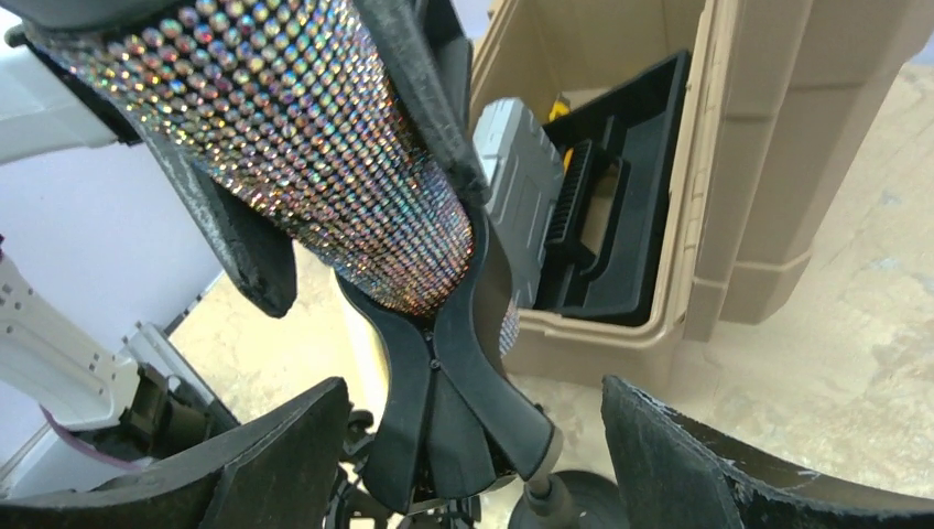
How far is the tan case @ [763, 187] displaced sideways from the gripper fingers? (in m)
Right by 0.152 m
am i left of the rhinestone microphone @ [248, 77]
No
Tool tip moves 0.3 m along its heading. Still short of the tan case @ [763, 187] afterwards?
No
